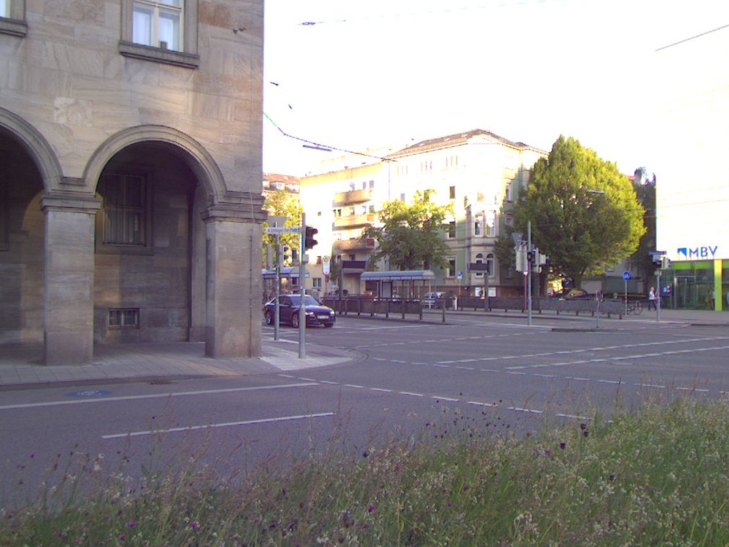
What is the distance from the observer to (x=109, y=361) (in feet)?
41.4

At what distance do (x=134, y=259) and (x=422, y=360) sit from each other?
825cm

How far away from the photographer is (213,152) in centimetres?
1459

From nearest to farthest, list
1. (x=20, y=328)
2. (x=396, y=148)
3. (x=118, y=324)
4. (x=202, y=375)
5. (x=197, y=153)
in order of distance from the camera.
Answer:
(x=202, y=375)
(x=197, y=153)
(x=20, y=328)
(x=118, y=324)
(x=396, y=148)

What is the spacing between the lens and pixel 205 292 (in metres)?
14.8

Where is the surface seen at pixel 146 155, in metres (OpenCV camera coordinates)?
(-6.04, -3.13, 17.00)

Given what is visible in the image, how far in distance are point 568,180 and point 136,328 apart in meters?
47.9

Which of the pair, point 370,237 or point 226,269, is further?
point 370,237

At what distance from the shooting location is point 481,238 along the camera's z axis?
63514mm

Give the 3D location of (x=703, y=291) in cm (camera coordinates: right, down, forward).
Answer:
(2802, 143, 5388)

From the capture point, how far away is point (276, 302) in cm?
2160

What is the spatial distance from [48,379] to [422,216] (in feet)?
181

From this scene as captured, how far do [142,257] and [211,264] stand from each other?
354 cm

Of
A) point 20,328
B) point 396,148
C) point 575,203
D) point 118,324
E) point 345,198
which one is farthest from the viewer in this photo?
point 345,198

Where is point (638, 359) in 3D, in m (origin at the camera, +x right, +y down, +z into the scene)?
(6.26, 1.90, 14.81)

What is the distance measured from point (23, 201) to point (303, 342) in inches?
333

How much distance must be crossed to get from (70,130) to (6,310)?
5179 millimetres

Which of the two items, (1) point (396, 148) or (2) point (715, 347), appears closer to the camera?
(2) point (715, 347)

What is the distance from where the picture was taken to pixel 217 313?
14.6 meters

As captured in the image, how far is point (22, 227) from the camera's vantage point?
1532 centimetres

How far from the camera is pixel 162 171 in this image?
56.5ft

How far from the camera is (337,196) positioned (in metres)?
75.5
